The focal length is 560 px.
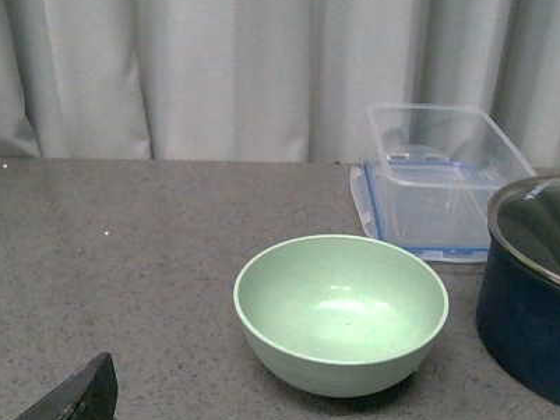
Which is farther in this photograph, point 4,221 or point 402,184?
point 4,221

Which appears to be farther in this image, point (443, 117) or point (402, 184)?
point (443, 117)

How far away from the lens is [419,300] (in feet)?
1.247

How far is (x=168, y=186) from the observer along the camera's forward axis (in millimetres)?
645

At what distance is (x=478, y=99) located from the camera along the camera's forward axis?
670 millimetres

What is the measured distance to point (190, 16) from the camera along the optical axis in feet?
2.049

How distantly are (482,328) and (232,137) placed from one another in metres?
0.399

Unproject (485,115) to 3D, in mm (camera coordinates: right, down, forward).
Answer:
(242, -112, 658)

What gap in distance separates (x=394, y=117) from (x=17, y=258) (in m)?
0.448

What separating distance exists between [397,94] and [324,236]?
1.041 ft

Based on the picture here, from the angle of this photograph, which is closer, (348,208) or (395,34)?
(348,208)

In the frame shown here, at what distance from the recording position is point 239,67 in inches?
25.34

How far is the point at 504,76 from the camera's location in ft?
2.242

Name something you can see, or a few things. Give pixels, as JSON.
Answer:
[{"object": "clear plastic box", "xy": [443, 177]}]

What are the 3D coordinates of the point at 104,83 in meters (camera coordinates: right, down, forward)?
(-0.204, -0.147, 0.655)

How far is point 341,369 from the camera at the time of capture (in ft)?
0.993

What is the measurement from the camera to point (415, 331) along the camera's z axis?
372mm

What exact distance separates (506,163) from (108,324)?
16.64 inches
